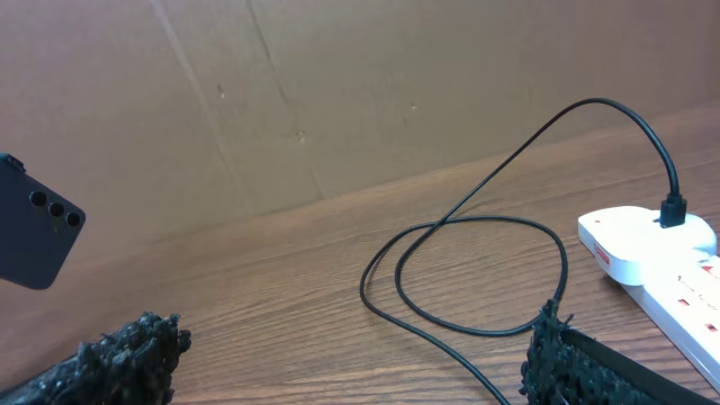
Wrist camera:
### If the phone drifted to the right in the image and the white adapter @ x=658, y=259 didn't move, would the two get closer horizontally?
Yes.

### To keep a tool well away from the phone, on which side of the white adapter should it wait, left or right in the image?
Right.

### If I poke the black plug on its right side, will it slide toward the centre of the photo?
Yes.

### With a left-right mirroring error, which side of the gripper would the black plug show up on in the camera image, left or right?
Left.

